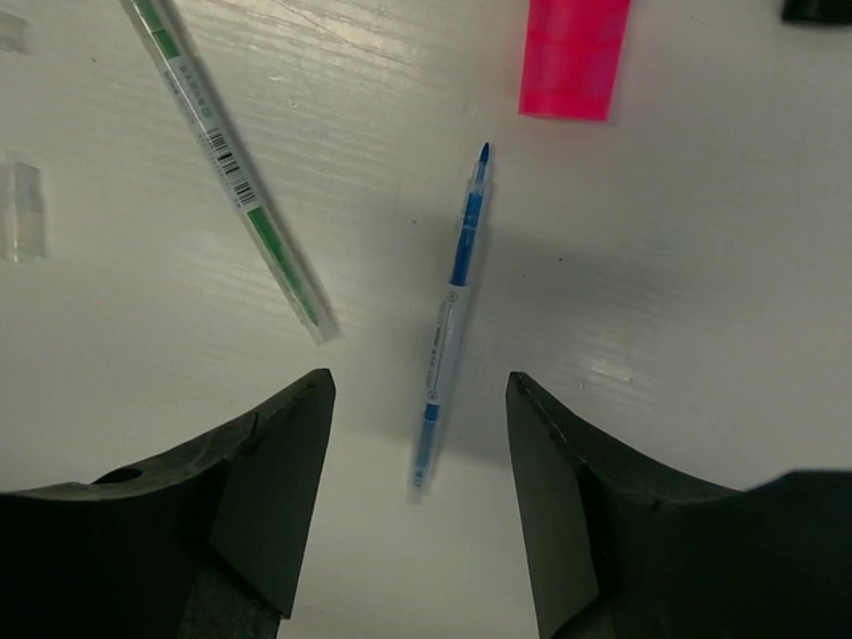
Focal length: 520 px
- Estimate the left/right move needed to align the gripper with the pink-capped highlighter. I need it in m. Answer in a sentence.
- The left-right offset of the pink-capped highlighter with respect to the end effector is 0.042 m to the right.
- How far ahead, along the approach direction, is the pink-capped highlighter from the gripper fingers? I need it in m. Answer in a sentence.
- Along the gripper's pointing direction, the pink-capped highlighter lies ahead of the fingertips by 0.064 m.
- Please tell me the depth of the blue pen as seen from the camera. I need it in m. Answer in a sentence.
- The distance from the camera to the blue pen is 0.191 m.
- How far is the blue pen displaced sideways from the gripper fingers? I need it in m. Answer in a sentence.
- In the left-right direction, the blue pen is displaced from the claw by 0.009 m to the right.
